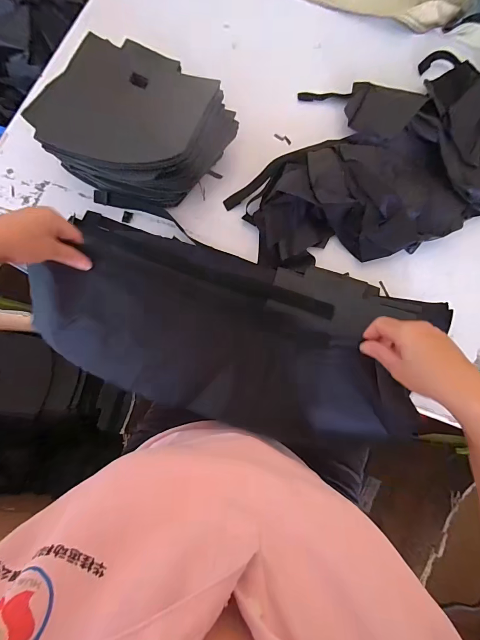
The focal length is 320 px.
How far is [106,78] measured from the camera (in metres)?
0.47

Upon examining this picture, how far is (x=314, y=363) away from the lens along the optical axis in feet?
1.38

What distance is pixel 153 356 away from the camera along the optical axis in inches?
17.32

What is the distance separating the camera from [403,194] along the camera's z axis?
512 mm

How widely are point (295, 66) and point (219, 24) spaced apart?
0.18m

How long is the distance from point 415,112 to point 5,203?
70.0cm

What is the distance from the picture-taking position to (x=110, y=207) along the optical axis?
0.54 meters

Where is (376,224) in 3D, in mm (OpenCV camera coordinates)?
(215, -150, 504)

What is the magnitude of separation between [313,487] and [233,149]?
530mm

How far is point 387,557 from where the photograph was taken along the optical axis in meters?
0.23

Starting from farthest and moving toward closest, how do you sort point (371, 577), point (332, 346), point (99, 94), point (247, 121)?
point (247, 121)
point (99, 94)
point (332, 346)
point (371, 577)

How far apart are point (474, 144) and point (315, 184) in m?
0.31

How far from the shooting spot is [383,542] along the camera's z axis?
0.819 ft

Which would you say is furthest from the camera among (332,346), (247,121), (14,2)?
(14,2)

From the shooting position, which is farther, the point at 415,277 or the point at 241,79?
the point at 241,79

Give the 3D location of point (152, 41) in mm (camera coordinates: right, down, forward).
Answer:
(-163, -518, 595)

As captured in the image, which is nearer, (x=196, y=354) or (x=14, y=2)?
(x=196, y=354)

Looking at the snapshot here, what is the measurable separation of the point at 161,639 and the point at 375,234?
0.52 metres

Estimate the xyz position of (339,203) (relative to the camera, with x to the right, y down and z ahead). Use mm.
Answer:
(156, -183, 501)

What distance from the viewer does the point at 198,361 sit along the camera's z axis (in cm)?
44.0

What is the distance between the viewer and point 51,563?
0.600 ft

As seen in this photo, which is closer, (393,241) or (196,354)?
(196,354)

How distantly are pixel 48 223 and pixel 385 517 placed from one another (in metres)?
0.97
